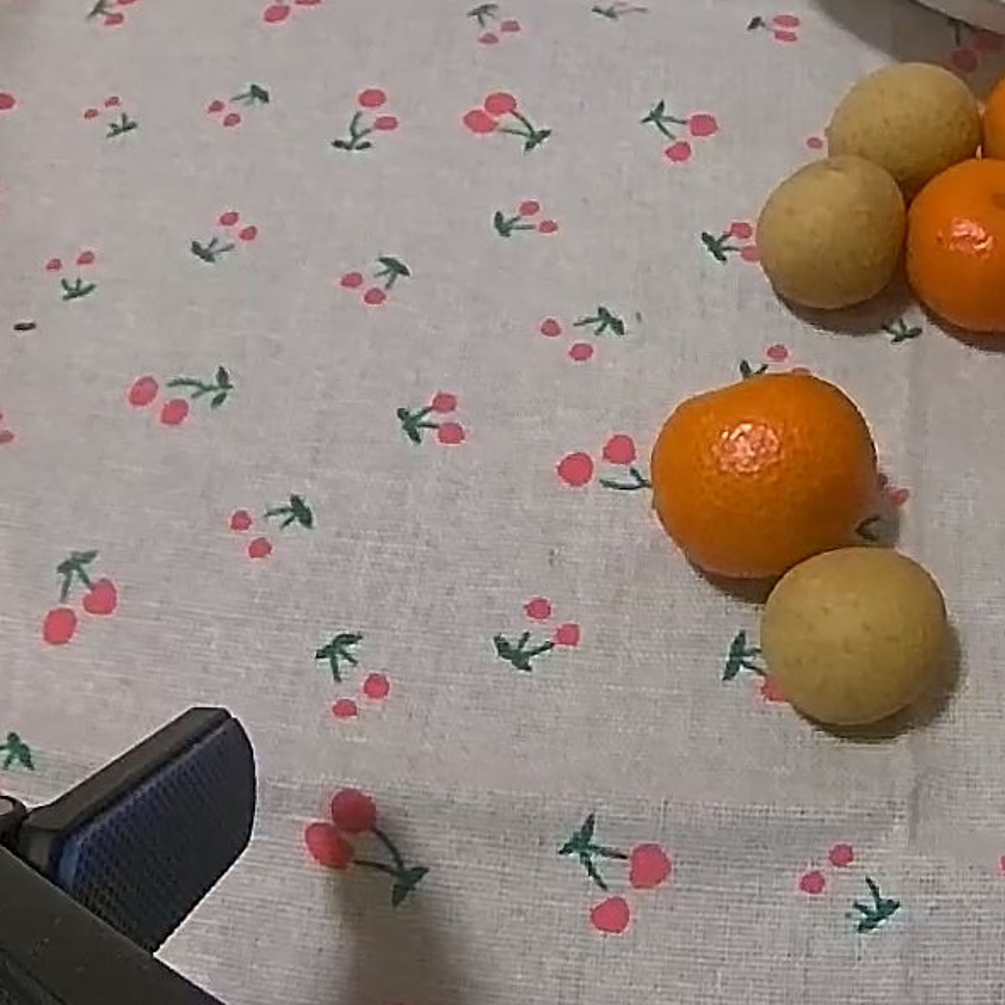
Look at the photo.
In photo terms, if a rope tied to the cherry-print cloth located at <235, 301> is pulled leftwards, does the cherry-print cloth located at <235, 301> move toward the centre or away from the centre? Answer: Away from the centre.
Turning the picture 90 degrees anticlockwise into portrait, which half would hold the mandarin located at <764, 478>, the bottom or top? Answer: Top.
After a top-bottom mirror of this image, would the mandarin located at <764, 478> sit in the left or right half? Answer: Right.
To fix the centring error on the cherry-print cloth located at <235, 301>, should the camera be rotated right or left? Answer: Left.
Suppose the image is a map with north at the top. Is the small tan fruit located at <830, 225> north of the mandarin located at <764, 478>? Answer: Yes.
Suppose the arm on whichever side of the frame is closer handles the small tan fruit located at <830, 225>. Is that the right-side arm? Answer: Yes.
